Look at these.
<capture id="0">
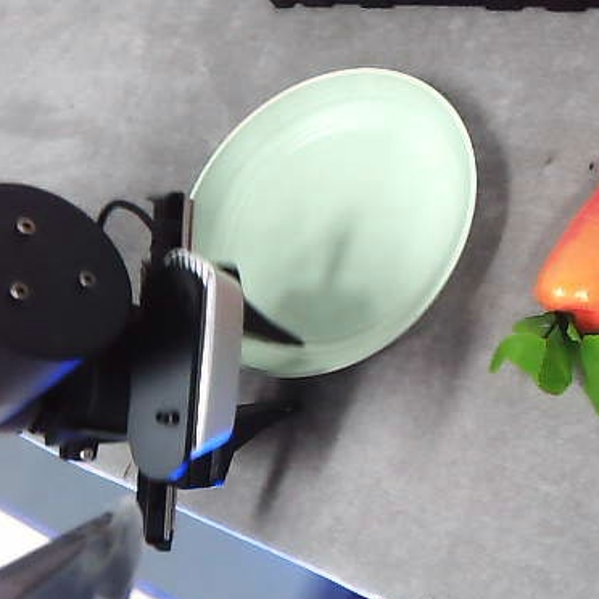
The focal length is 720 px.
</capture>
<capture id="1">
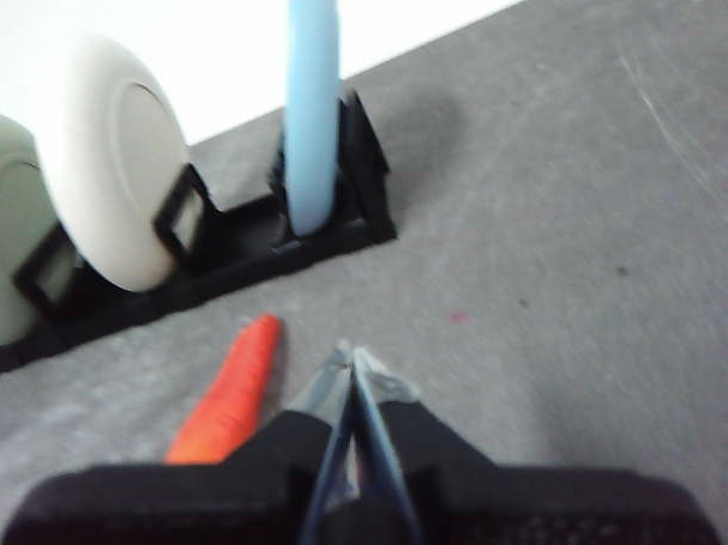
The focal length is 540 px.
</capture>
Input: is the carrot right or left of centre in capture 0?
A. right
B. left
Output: A
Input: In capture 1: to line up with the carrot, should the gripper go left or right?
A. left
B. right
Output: A
